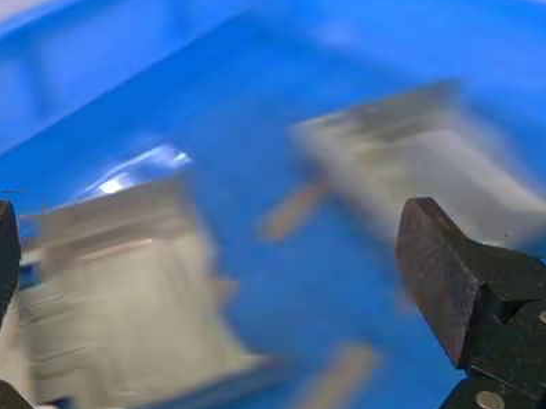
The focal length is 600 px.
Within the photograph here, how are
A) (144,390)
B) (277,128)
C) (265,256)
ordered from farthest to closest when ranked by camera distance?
(277,128) > (265,256) > (144,390)

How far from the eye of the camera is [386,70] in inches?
16.68

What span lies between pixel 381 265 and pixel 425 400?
7.0 cm

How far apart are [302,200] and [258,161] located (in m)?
0.040

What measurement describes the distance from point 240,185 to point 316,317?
9.5 centimetres

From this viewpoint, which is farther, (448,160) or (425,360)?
(448,160)

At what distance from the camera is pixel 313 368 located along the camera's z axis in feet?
0.872

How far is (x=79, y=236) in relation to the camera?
293mm

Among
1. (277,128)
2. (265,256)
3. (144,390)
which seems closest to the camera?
(144,390)

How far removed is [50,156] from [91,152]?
2.7 centimetres

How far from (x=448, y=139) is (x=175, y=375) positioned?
8.32 inches

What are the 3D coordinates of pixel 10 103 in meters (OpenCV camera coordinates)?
(-0.163, -0.063, 0.350)

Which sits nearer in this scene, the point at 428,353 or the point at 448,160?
the point at 428,353

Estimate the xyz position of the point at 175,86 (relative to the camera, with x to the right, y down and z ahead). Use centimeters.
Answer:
(-6.8, -8.3, 41.3)

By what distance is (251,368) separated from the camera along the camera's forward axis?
255mm

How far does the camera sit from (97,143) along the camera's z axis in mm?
370

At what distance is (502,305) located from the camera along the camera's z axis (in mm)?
125

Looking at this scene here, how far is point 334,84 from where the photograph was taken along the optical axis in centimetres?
41.4

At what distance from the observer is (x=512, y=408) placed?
0.092 m

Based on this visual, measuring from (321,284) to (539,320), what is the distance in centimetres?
18.5

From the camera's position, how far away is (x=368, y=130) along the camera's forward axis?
1.183 feet

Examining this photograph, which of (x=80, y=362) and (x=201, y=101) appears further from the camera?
(x=201, y=101)

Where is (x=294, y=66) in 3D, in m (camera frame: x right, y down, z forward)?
(0.014, -0.097, 0.428)
